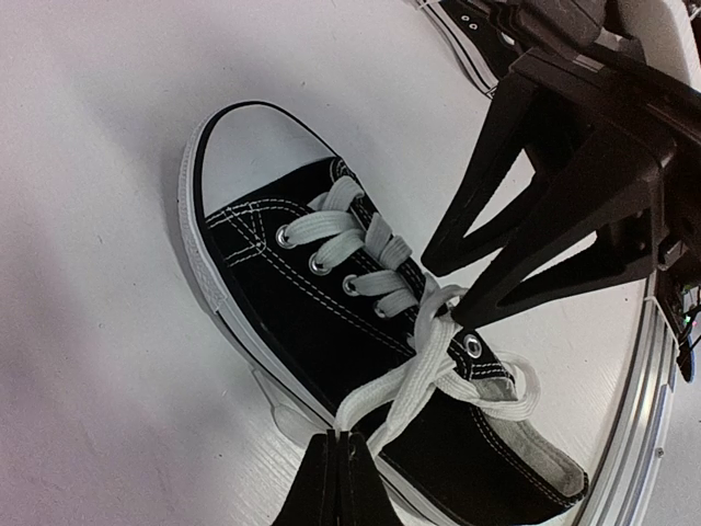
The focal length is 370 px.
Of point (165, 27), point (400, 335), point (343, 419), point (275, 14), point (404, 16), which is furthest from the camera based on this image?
point (404, 16)

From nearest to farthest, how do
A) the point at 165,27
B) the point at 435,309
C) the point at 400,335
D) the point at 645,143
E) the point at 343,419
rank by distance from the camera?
the point at 645,143
the point at 343,419
the point at 435,309
the point at 400,335
the point at 165,27

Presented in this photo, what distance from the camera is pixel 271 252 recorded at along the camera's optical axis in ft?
0.479

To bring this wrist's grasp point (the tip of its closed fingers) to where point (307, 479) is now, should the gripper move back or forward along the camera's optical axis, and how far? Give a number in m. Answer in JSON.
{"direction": "back", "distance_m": 0.026}

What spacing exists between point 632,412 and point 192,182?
37.8 centimetres

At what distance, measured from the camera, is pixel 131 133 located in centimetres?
17.8

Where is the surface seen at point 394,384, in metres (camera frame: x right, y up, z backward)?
(0.017, -0.040, -0.111)

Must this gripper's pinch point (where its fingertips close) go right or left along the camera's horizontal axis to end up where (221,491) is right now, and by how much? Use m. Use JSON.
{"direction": "left", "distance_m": 0.050}

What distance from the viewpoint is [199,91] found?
8.15 inches

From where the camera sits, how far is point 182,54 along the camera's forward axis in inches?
8.41

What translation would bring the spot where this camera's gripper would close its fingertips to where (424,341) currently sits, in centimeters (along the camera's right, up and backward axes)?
(2.8, 2.3, -2.9)

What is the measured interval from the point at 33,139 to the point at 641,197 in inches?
10.42

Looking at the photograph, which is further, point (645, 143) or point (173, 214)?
point (173, 214)

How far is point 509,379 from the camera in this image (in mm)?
141

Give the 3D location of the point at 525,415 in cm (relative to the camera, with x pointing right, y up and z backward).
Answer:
(7.9, -6.8, -13.6)

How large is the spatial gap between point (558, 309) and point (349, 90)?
23.5 cm

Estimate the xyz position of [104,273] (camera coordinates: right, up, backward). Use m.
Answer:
(-0.107, -0.008, -0.146)

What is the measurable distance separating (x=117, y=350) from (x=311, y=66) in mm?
231

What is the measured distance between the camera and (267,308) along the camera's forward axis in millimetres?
143

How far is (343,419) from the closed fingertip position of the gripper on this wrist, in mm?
10

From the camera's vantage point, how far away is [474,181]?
12.2 cm

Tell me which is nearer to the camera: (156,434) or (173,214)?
(156,434)

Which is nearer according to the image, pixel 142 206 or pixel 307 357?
pixel 307 357

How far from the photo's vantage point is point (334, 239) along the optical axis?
0.145 meters

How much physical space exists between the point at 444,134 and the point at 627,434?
30.5 centimetres

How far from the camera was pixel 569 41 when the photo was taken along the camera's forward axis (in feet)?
0.228

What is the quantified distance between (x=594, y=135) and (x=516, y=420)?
117 mm
